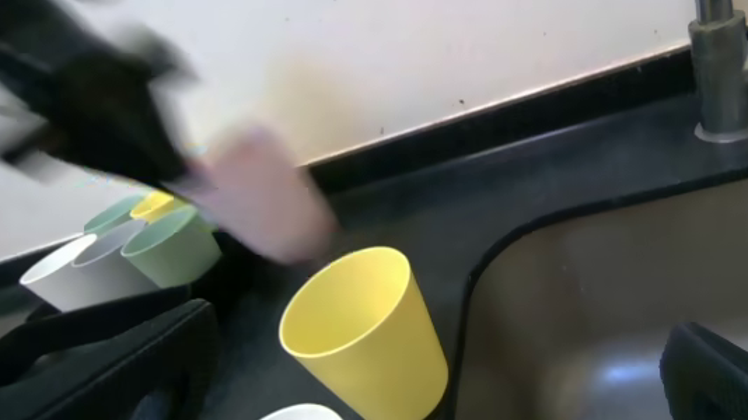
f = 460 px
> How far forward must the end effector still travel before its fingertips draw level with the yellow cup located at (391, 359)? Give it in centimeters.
8.4 centimeters
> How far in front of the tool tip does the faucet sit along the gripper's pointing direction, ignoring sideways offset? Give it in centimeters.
26.5 centimeters
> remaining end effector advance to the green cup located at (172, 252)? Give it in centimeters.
26.5 centimeters
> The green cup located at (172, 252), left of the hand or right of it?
Left
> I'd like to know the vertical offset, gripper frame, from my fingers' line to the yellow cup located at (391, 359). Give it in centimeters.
Down 10.8 centimeters
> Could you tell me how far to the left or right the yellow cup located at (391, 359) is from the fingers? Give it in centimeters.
Left 2.6 centimeters
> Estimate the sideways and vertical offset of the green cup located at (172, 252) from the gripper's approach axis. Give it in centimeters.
Left 25.4 centimeters, then down 18.8 centimeters
